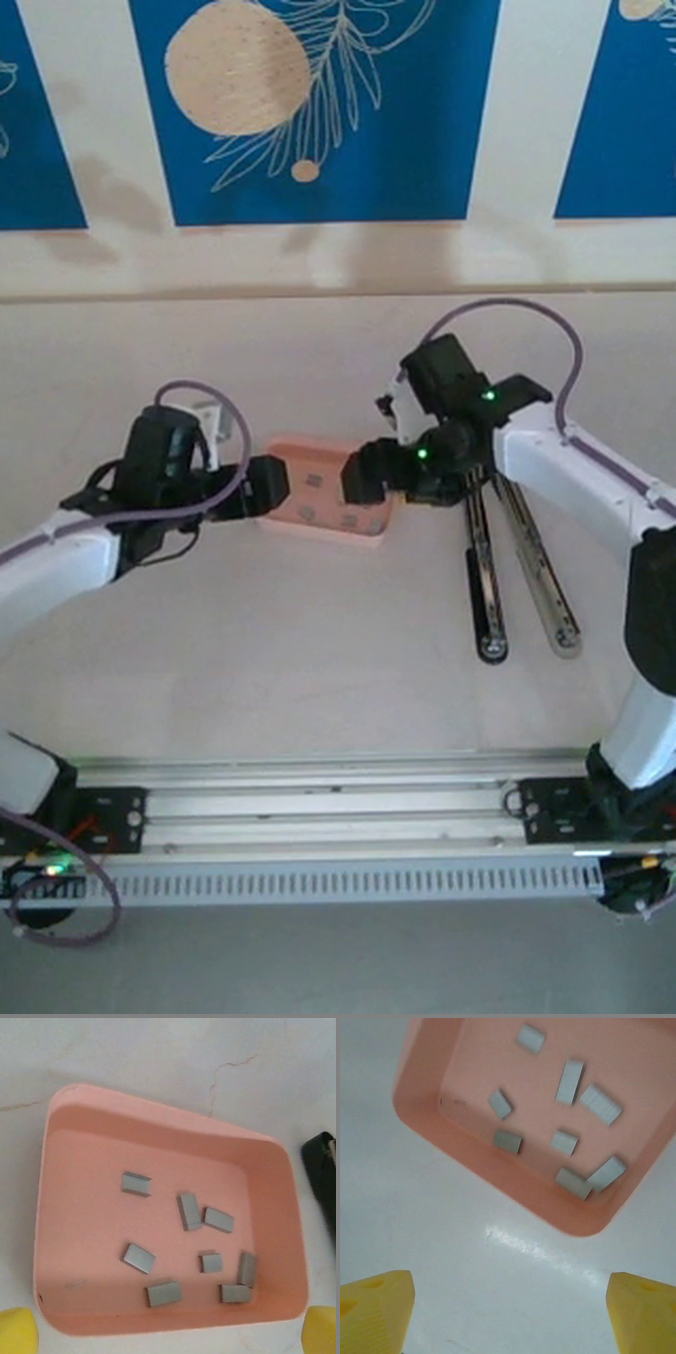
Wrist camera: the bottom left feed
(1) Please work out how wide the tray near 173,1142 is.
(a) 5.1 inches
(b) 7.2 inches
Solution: (b) 7.2 inches
